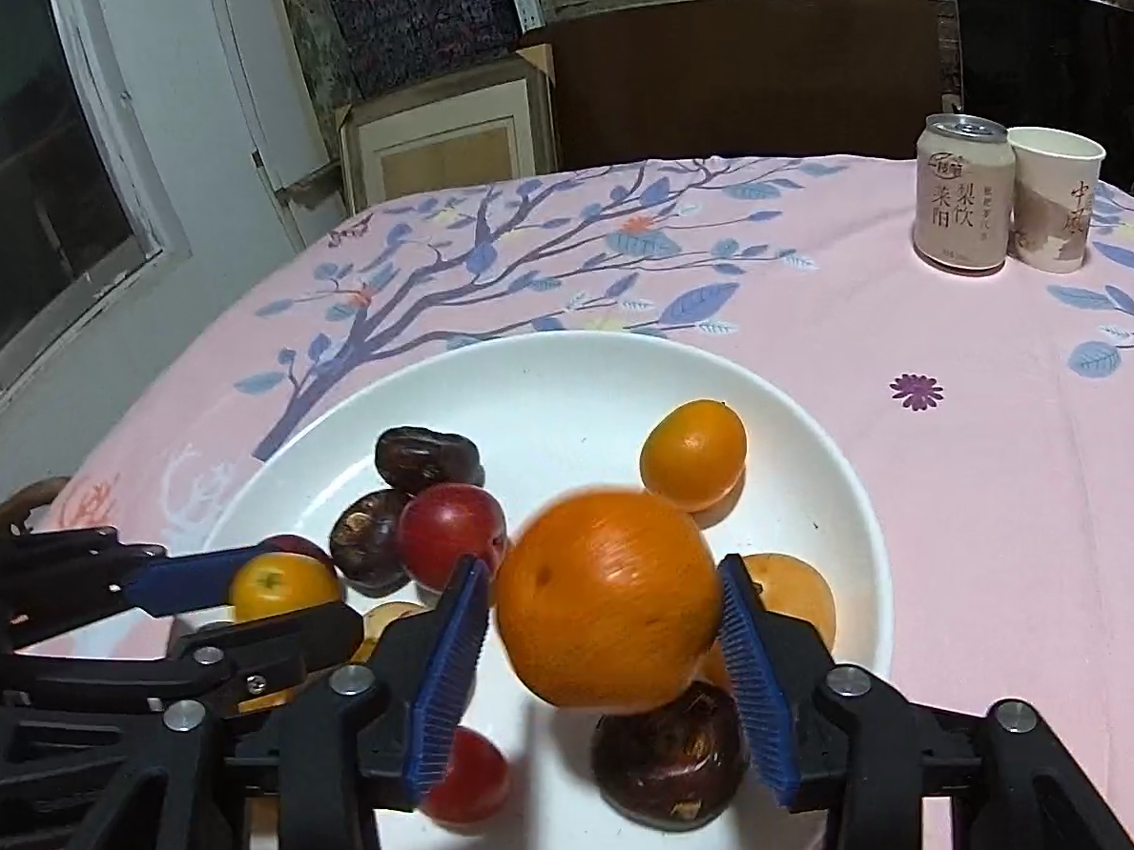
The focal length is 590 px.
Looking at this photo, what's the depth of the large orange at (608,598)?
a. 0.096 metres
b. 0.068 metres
a. 0.096 metres
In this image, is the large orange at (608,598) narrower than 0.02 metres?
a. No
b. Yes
a. No
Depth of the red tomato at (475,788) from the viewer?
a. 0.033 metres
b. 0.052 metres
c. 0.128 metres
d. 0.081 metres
c. 0.128 metres
